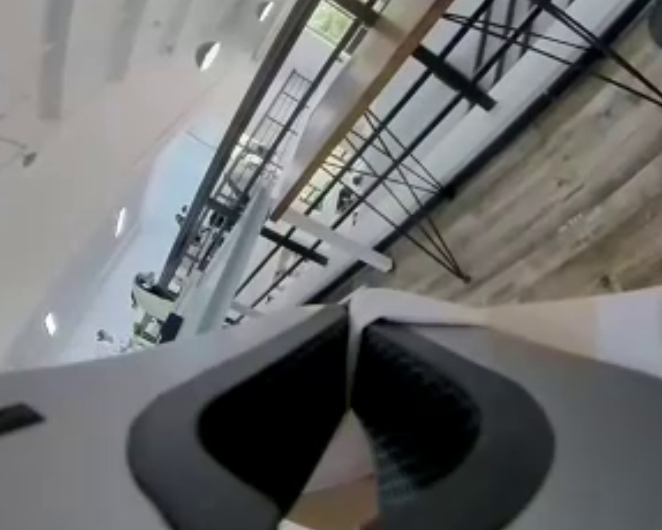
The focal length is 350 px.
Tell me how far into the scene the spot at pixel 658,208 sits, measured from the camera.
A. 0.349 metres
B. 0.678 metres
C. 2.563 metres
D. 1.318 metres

B

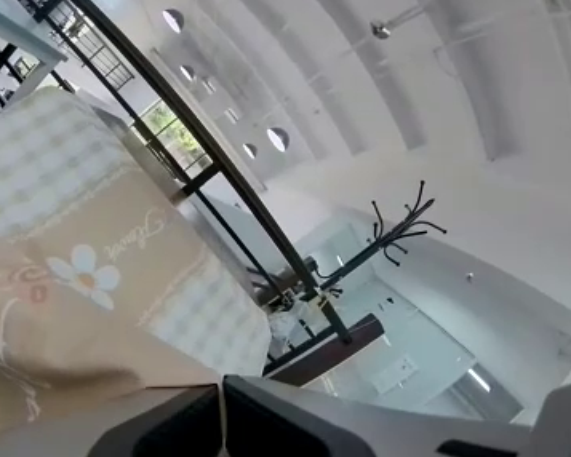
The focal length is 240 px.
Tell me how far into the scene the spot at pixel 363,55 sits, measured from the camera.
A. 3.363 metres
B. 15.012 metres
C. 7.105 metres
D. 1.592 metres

A

